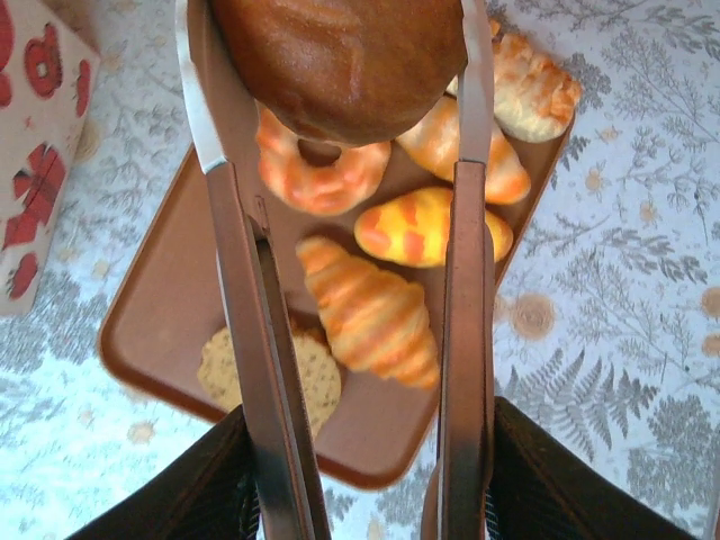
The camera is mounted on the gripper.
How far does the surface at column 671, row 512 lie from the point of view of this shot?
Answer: 39.1 centimetres.
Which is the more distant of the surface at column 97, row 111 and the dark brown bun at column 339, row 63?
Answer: The surface at column 97, row 111.
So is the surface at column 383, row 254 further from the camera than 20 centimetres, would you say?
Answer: Yes.
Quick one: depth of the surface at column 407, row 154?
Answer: 36.1 centimetres.
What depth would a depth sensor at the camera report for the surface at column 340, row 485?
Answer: 36.4 centimetres.
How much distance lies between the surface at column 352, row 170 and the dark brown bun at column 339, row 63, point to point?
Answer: 22.0 centimetres.
